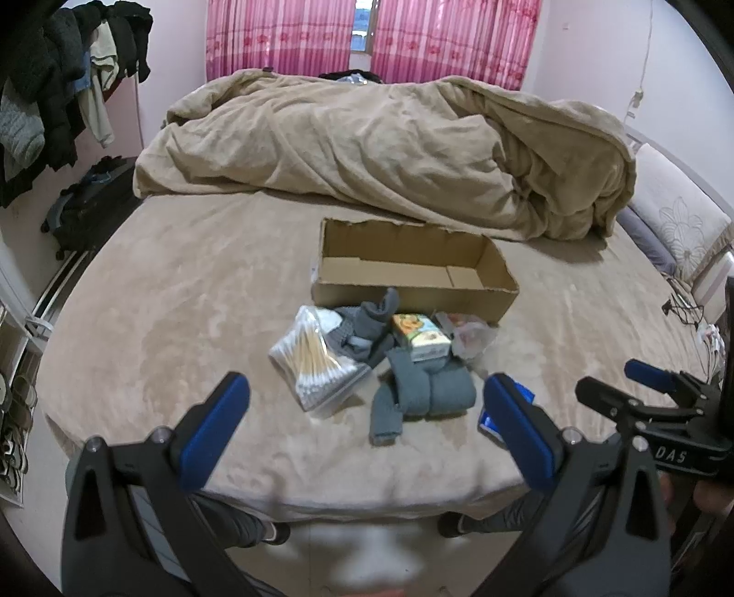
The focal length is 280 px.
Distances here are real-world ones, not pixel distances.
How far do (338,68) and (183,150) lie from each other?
228.3cm

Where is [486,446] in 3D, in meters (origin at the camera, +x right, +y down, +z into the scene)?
(0.136, 0.165, 0.261)

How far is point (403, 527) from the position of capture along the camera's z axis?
1.763 feet

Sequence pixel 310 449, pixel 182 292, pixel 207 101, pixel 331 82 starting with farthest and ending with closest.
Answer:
1. pixel 331 82
2. pixel 207 101
3. pixel 182 292
4. pixel 310 449

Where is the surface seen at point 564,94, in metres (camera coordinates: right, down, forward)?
(1.840, -1.873, 1.580)

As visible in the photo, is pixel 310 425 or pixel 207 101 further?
pixel 207 101

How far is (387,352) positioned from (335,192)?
35.4 centimetres

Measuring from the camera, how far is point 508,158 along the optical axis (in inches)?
19.07

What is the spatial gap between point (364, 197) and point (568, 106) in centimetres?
44.4

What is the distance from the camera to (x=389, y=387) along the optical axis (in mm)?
278

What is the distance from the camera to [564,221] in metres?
0.567

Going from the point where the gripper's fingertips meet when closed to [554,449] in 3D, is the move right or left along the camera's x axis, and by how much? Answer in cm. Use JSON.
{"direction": "right", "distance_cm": 5.5}

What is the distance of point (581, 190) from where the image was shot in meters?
0.423

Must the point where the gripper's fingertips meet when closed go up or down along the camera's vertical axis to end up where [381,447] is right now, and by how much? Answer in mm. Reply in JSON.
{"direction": "down", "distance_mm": 113}

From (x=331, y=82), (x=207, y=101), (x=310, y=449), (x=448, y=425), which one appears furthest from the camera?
(x=331, y=82)

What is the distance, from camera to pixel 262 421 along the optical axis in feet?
0.820

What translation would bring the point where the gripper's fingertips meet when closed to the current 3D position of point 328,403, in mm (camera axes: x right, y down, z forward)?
(-35, 70, 132)

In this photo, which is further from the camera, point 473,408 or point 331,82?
point 331,82

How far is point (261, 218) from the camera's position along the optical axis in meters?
0.469

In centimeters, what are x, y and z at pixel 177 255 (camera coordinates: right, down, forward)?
(-30.0, -6.8, 37.7)

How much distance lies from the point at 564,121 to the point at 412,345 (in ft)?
1.591

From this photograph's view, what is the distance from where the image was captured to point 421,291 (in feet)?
0.990

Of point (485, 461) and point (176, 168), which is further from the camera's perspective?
point (176, 168)

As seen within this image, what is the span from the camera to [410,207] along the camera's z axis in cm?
49.9

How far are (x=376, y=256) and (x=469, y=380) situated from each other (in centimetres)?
22.2

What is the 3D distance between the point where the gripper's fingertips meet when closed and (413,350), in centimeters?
15.3

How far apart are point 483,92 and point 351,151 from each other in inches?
13.08
